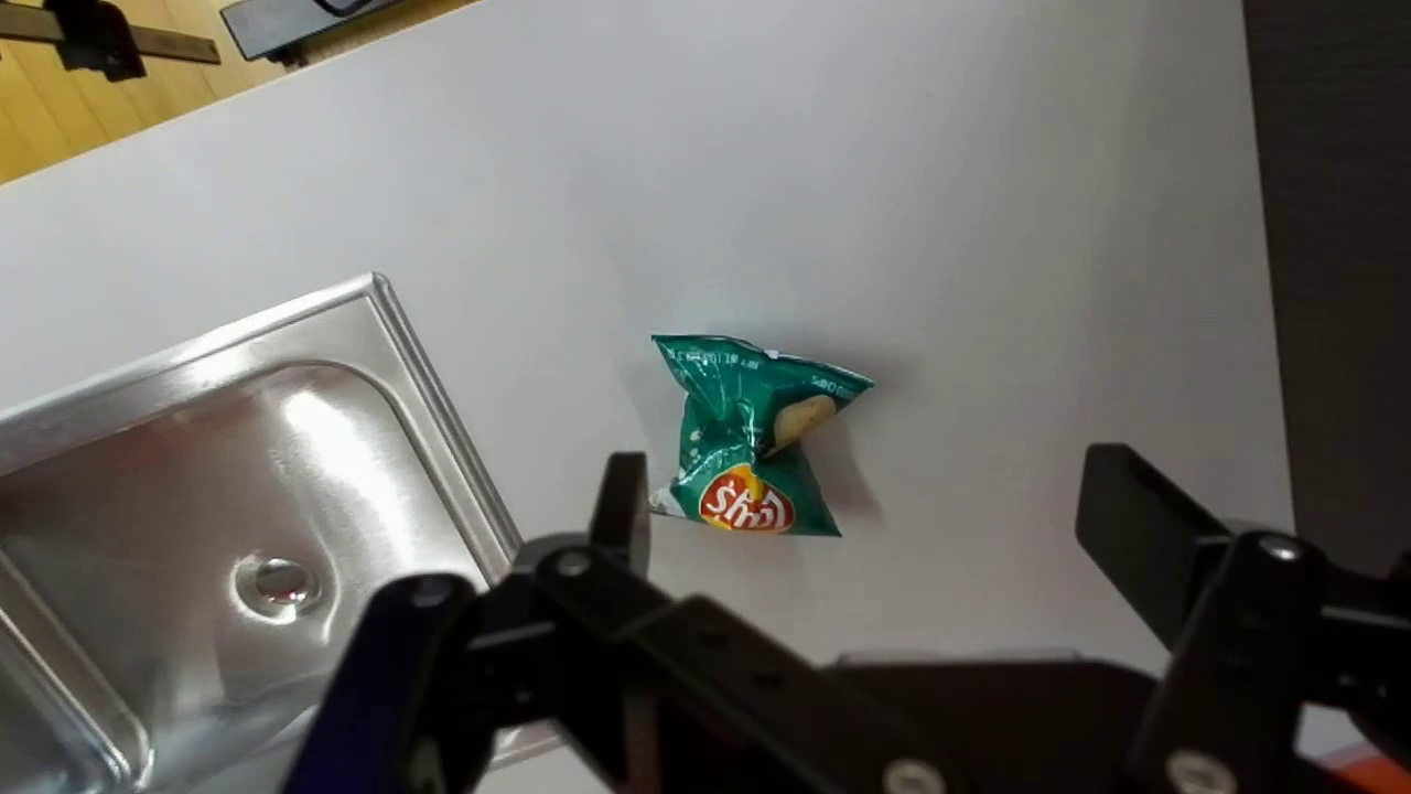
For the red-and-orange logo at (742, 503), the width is 4.7 centimetres.
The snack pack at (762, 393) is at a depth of 44.2 centimetres.
